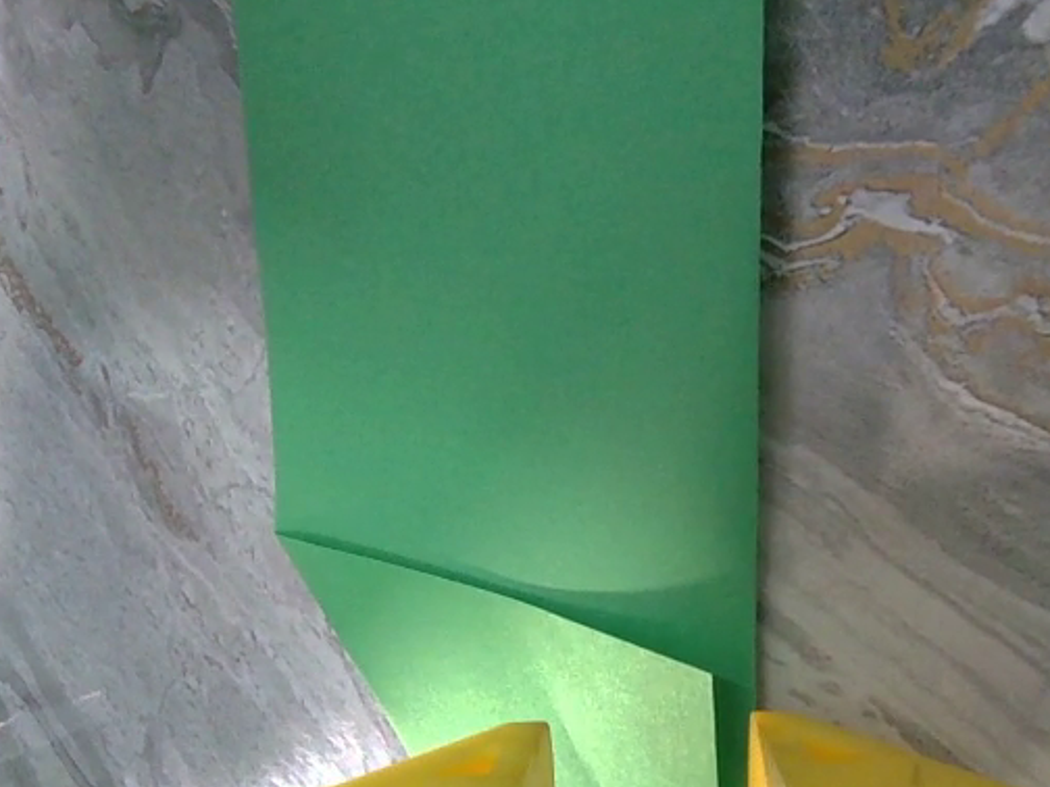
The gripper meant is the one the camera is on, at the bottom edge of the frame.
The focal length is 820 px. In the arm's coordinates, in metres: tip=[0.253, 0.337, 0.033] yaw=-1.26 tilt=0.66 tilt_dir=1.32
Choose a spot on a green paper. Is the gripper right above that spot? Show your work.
Green paper: at (507, 140)
Going straight down, the gripper lands at: (709, 712)
Offset right in the image ≈ -0.027 m
Offset up in the image ≈ 0.075 m
Image right, in the arm's axes = (cos(yaw), sin(yaw)) = (cos(-1.26), sin(-1.26)) = (0.306, -0.952)
Image up, in the arm's axes = (-sin(yaw), cos(yaw)) = (0.952, 0.306)
Move = offset right × image right + offset up × image up = -0.027 × (0.306, -0.952) + 0.075 × (0.952, 0.306) = (0.063, 0.049) m
Goal = tip + move = (0.253, 0.337) + (0.063, 0.049) = (0.316, 0.386) m
Length of the move = √(0.063² + 0.049²) = 0.080 m
Lined up (within 0.02 m)? 0.080 ≥ 0.02, so no
